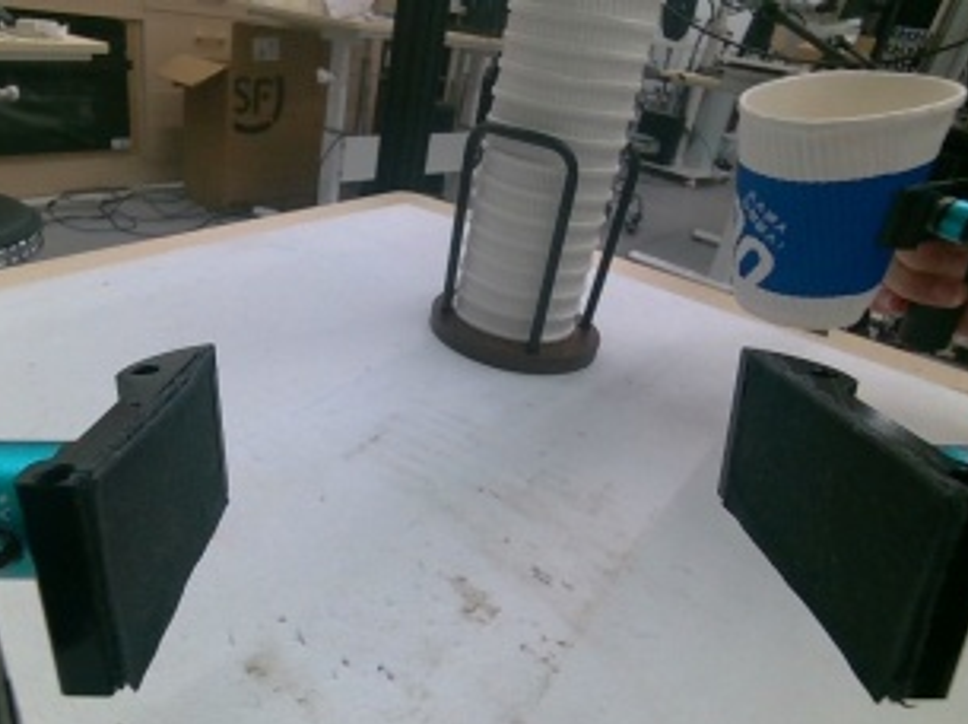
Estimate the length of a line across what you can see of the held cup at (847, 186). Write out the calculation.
Actual size ≈ 10.9 cm
Opposite edges: (839, 324), (854, 71)
Size in the image = √((854 − 839)² + (324 − 71)²) = 253 px
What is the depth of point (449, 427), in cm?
33.6
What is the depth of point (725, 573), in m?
0.271
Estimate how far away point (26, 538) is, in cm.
6.8
